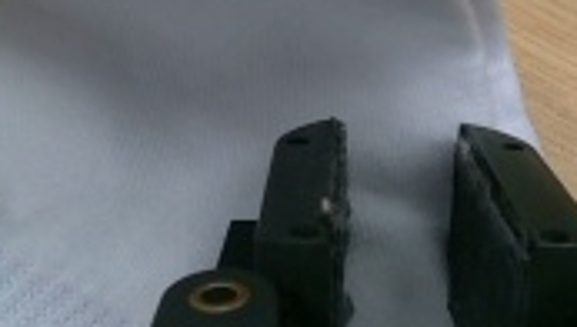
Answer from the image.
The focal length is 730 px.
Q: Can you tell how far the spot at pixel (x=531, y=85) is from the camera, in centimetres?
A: 12.3 centimetres
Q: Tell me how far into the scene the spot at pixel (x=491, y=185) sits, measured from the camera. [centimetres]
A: 8.2 centimetres
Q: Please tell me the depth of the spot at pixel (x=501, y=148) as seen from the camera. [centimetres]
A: 8.9 centimetres
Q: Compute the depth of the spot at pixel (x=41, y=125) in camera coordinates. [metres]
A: 0.107 metres
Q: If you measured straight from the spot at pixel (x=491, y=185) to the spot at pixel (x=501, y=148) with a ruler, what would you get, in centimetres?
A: 0.9 centimetres
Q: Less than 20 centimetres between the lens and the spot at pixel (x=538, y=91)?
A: yes
